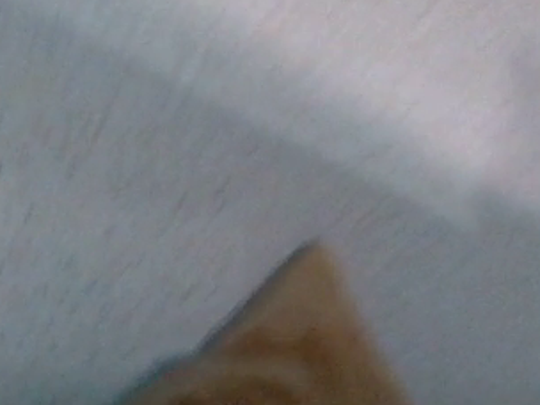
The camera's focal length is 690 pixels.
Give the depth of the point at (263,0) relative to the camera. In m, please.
0.373 m

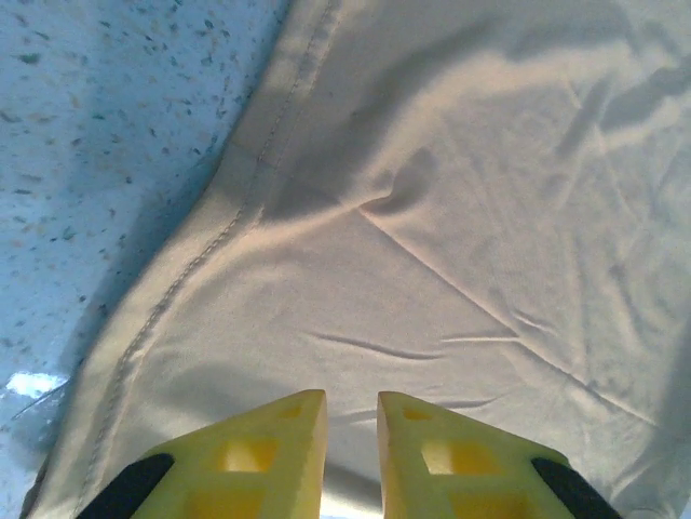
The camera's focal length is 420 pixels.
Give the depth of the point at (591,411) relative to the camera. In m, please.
0.295 m

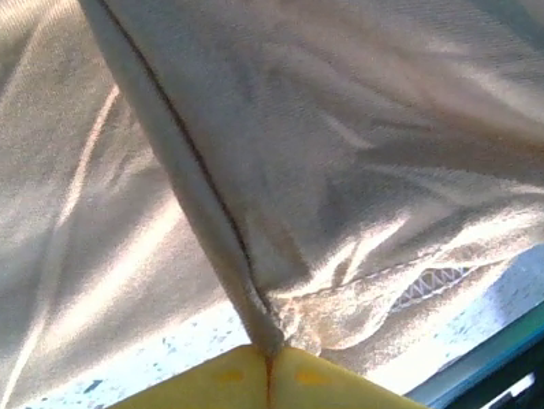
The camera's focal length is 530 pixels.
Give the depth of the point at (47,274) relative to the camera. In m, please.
0.128 m

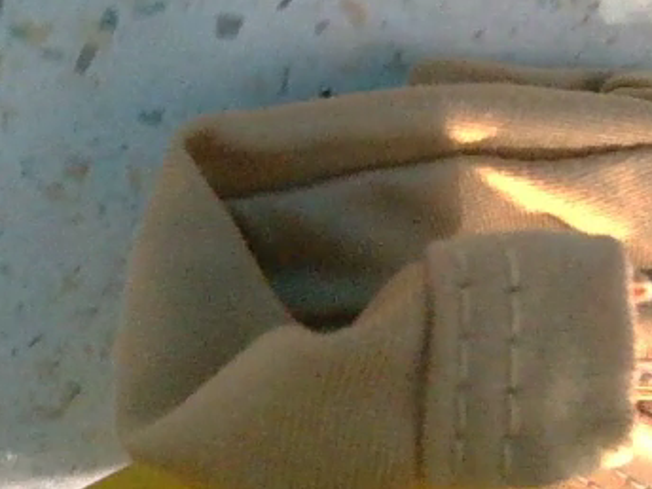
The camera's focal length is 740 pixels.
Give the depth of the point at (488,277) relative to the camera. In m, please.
0.062 m

